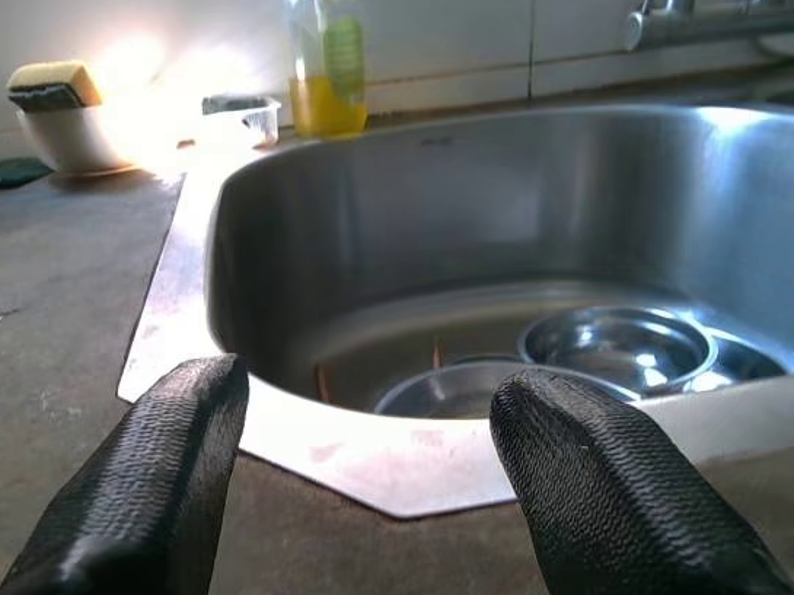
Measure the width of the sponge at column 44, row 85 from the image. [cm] ~3.6cm
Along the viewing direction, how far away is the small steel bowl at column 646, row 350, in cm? ~49.9cm
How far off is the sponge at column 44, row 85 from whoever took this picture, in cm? ~45.1cm
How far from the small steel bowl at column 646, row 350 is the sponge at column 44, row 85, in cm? ~52.9cm
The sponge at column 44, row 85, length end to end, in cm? ~6.8cm
